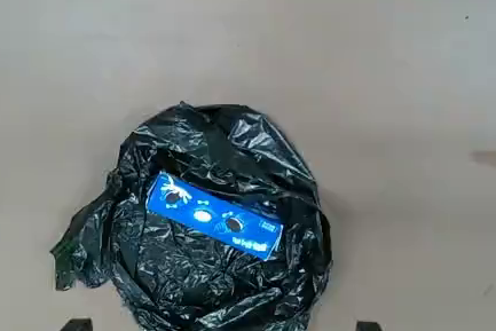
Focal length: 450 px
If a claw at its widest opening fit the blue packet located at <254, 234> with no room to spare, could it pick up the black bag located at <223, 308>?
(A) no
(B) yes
(A)
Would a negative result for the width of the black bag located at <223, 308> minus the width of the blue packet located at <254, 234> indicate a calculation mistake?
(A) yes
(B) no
(A)
